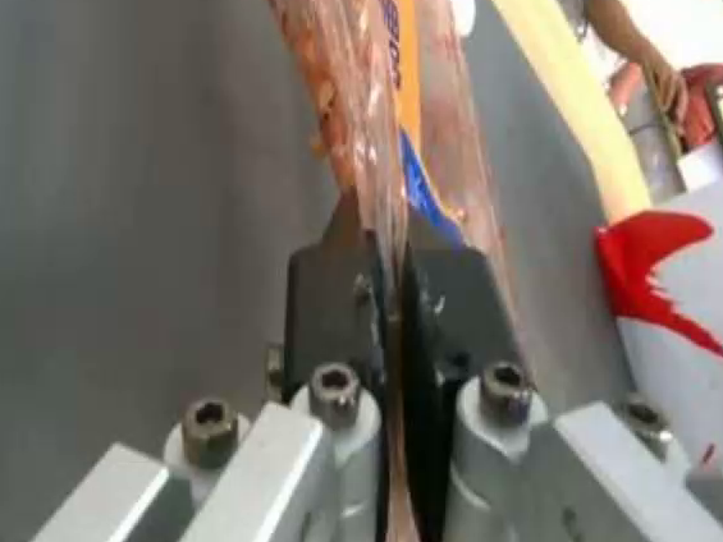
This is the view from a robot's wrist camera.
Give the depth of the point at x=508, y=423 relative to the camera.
Roughly 9.7 centimetres.
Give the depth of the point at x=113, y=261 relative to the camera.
Roughly 15.5 centimetres.
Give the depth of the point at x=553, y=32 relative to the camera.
Roughly 72.6 centimetres.
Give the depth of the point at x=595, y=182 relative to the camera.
Roughly 65.9 centimetres.
